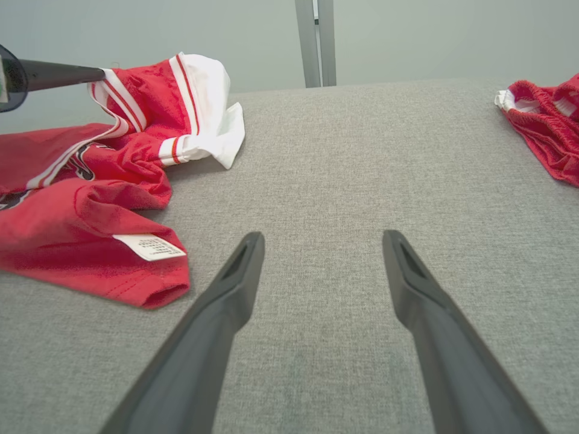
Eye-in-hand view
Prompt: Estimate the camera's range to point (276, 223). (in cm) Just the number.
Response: 21.1

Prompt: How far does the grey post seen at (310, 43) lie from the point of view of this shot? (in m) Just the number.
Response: 0.653

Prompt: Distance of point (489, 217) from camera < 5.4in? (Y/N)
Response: N

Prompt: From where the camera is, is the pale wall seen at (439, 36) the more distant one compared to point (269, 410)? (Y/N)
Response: Y

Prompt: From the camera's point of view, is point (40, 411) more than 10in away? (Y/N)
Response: N

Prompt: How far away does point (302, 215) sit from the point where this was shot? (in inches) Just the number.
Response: 8.4

